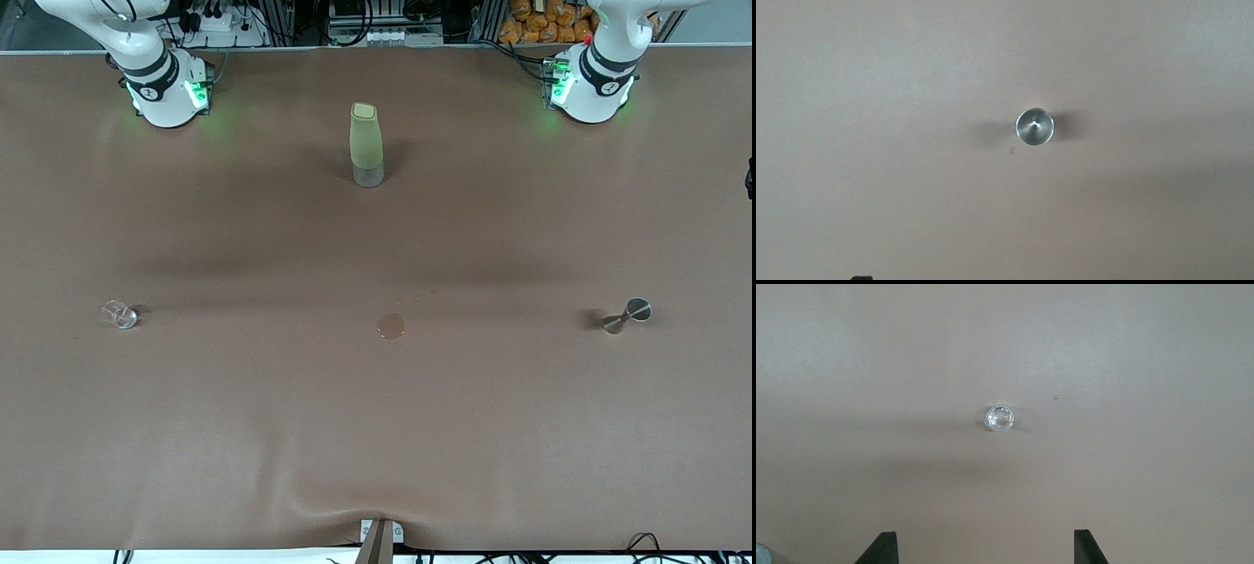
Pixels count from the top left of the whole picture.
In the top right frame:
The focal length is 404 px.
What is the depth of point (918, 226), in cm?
66.4
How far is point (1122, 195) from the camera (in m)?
0.64
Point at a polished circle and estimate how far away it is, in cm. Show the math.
Location: (1035, 126)
Endpoints: (1016, 126), (1054, 126)
Size in pixels = 1054 - 1016 = 38 px
Actual size ≈ 5.1 cm
Distance = focal length * actual size / size in pixels = 404 * 5.1 / 38 = 54.2 cm
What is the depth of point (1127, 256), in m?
0.66
